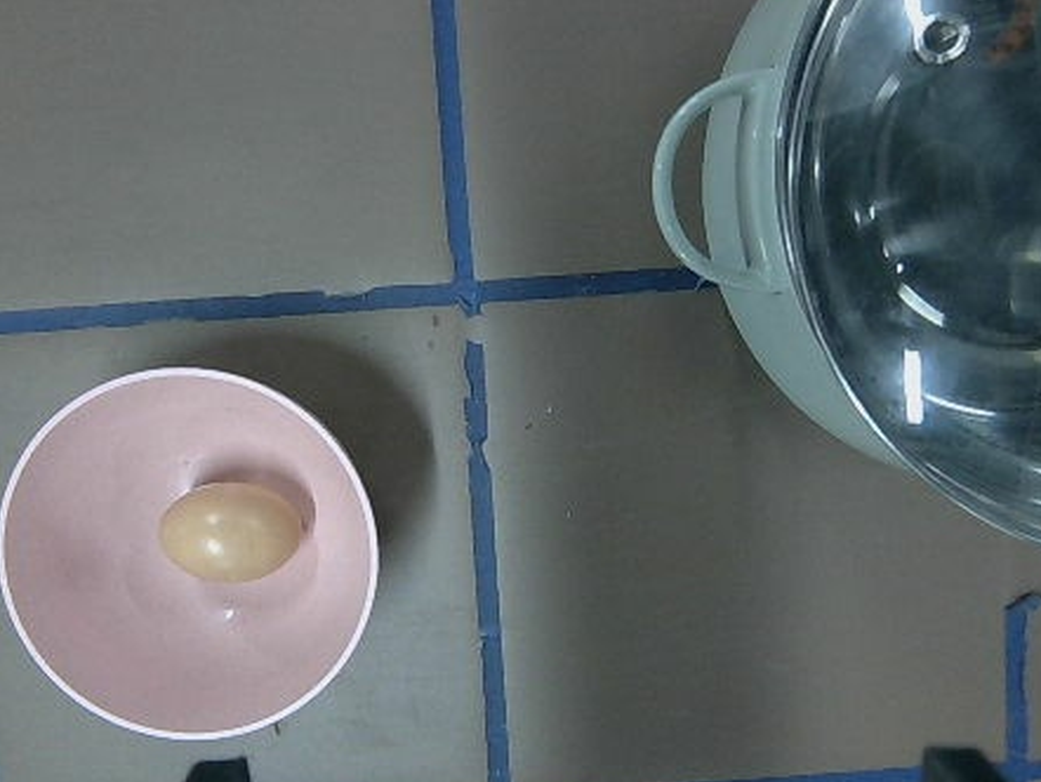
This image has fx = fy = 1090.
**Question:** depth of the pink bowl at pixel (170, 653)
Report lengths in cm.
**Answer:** Approx. 47.0 cm

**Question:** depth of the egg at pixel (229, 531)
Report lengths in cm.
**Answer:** Approx. 45.2 cm

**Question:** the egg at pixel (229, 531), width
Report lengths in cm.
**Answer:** Approx. 4.1 cm

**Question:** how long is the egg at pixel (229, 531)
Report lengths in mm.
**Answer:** Approx. 59 mm

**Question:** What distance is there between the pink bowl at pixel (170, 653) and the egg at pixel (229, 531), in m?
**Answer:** Approx. 0.065 m

